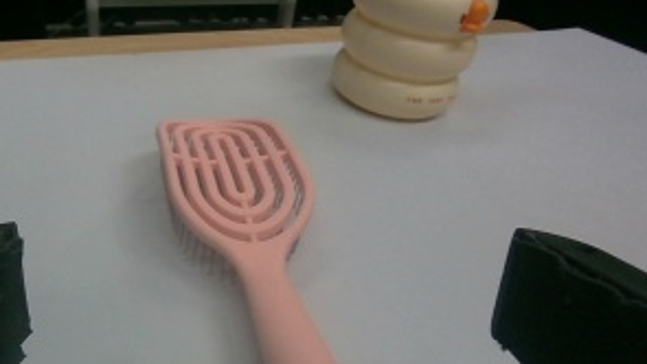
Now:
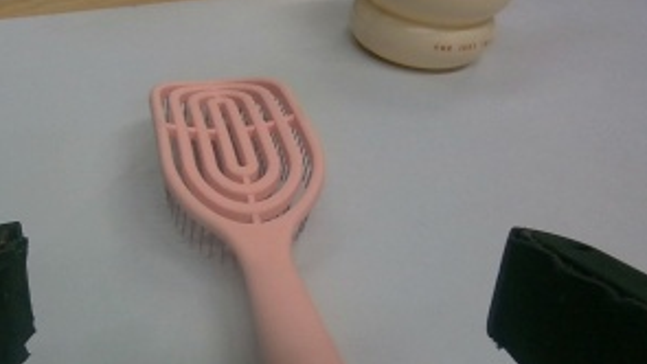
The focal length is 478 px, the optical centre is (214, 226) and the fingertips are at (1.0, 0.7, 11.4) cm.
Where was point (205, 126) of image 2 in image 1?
[207, 157]
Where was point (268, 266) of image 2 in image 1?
[266, 279]
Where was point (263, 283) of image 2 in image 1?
[261, 294]
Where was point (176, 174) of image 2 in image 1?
[183, 197]
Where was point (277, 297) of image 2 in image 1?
[275, 304]
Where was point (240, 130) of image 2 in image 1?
[238, 162]
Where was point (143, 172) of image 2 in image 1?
[146, 199]
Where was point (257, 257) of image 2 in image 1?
[256, 271]
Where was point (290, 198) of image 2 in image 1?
[284, 221]
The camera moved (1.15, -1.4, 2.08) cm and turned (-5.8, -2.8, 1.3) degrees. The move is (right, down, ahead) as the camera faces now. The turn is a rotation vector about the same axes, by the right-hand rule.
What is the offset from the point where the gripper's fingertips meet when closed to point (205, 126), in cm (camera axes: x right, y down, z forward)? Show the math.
In image 1: (207, 157)
Lens distortion: small
With the camera's turn undone = (207, 157) rotated by (5.8, 2.8, -1.3) degrees = (228, 107)
Shift in x = 228 - 205 = 23 px
Pixels from centre = 228 - 214 = 14 px
Depth = (focal length * move right - pixels from centre * move ahead) / shift = (478 * 1.15 - 14 * 2.08) / 23 = (549.7 - 29.12) / 23 = 520.58 / 23 = 22.6 cm
Right of the camera = (x - centre x) * depth / focal length = (205 - 214) * 22.6 / 478 = -0.4 cm
Down from the camera = (y - centre y) * depth / focal length = (126 - 226) * 22.6 / 478 = -4.7 cm
From the fingertips = (right, down, depth) - fingertips = (-0.4, -4.7, 22.6) - (1.0, 0.7, 11.4) = (-1.4, -5.4, 11.2) cm
Would the fingertips close on that exact spot? no
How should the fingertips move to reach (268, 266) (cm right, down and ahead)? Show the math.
In image 1: (266, 279)
Lens distortion: small
With the camera's turn undone = (266, 279) rotated by (5.8, 2.8, -1.3) degrees = (290, 229)
Shift in y = 229 - 266 = -37 px
Pixels from centre = 229 - 226 = 3 px
Depth = (focal length * move down - pixels from centre * move ahead) / shift = (478 * (-1.4) - 3 * 2.08) / (-37) = (-669.2 - 6.24) / (-37) = -675.44 / (-37) = 18.3 cm
Right of the camera = (x - centre x) * depth / focal length = (268 - 214) * 18.3 / 478 = 2.1 cm
Down from the camera = (y - centre y) * depth / focal length = (266 - 226) * 18.3 / 478 = 1.5 cm
From the fingertips = (right, down, depth) - fingertips = (2.1, 1.5, 18.3) - (1.0, 0.7, 11.4) = (1.1, 0.8, 6.9) cm
Would the fingertips close on that exact spot? no
